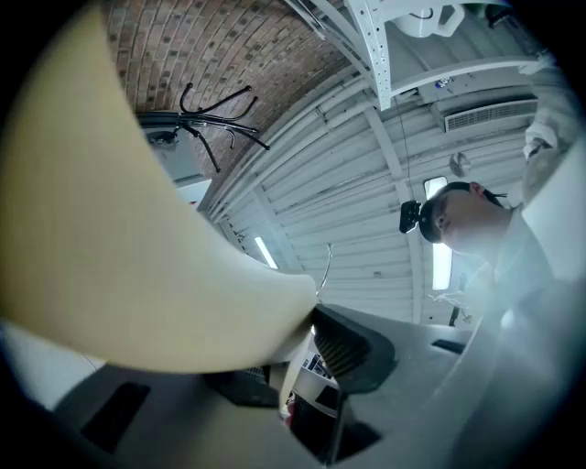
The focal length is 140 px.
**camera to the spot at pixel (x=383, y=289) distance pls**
about 191.5cm

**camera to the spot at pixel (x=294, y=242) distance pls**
about 251.3cm

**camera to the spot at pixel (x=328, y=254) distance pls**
about 221.7cm

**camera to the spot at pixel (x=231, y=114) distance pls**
about 88.2cm

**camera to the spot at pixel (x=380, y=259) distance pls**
about 174.7cm

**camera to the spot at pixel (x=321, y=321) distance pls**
about 8.7cm

